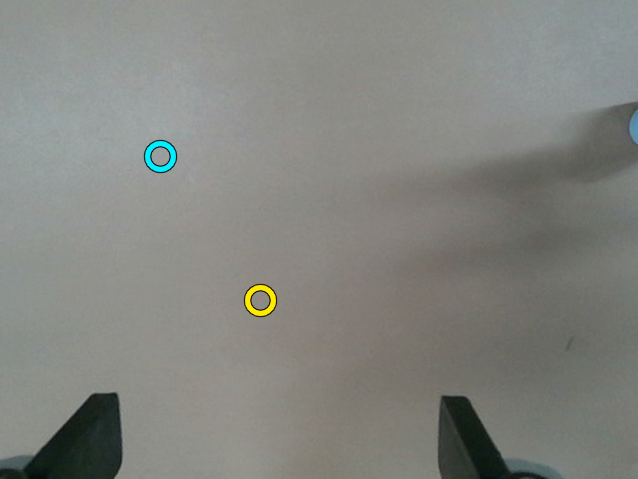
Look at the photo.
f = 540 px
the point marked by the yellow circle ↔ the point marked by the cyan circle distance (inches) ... 8.1
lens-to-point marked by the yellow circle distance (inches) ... 25.6
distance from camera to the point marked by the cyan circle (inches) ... 24.2
